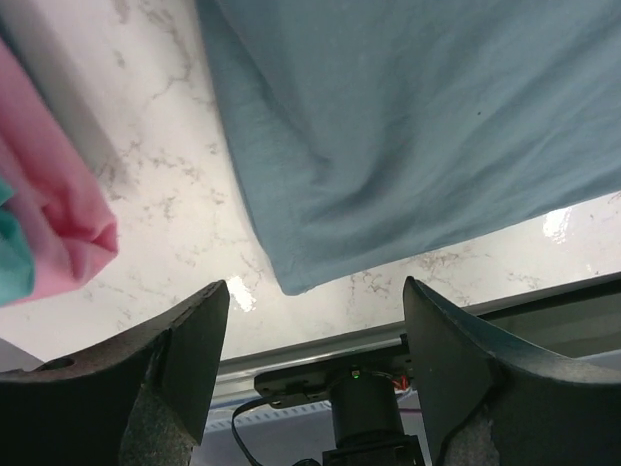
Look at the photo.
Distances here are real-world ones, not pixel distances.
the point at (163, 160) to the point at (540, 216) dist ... 9.3 inches
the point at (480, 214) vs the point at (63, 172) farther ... The point at (480, 214)
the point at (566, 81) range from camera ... 7.3 inches
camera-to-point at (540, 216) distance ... 10.1 inches
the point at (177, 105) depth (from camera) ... 7.1 inches
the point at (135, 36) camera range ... 6.2 inches
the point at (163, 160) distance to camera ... 7.9 inches
